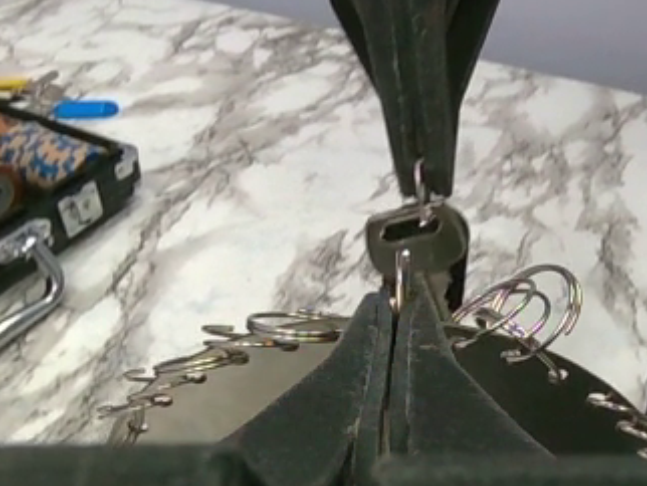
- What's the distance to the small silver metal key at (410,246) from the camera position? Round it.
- approx. 19 centimetres
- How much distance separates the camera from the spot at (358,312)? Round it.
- approx. 14 centimetres
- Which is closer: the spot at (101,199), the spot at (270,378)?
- the spot at (270,378)
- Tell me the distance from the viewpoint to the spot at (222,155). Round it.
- approx. 59 centimetres
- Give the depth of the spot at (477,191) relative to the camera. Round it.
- approx. 55 centimetres
